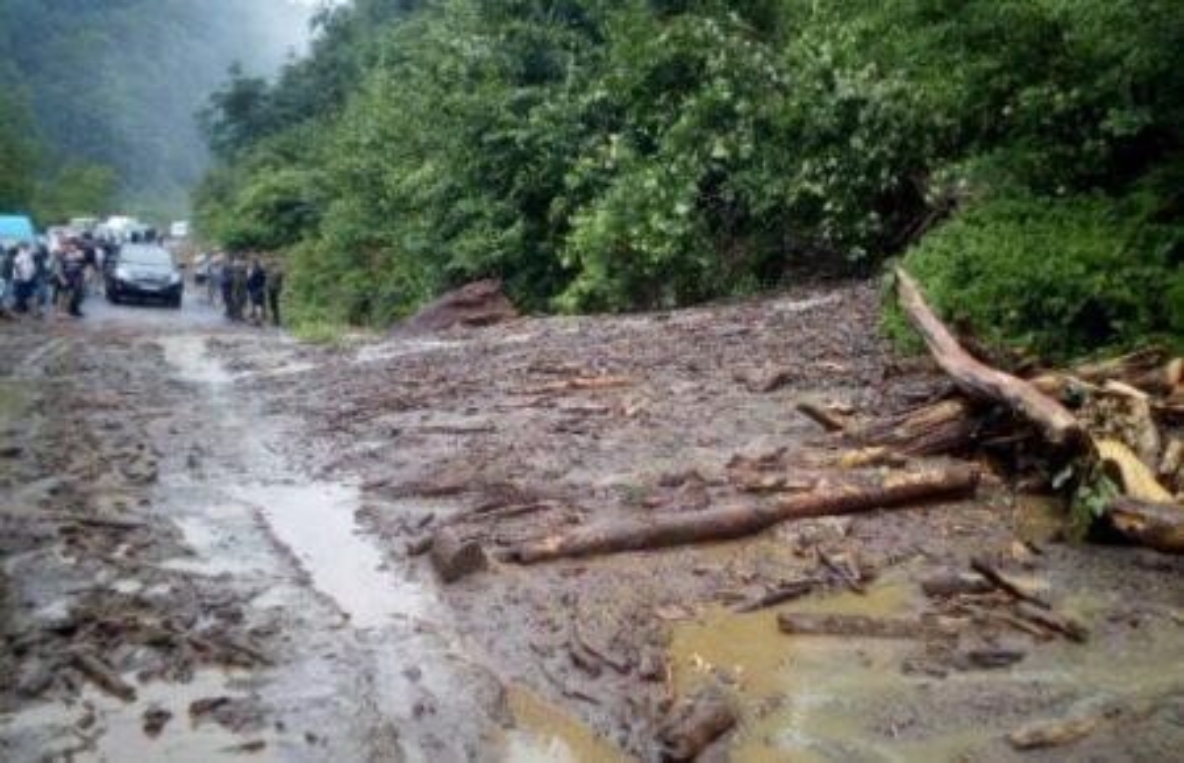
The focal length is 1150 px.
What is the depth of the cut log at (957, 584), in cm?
604.3
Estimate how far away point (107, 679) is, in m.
5.22
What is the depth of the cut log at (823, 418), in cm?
889.8
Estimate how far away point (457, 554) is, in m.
6.53
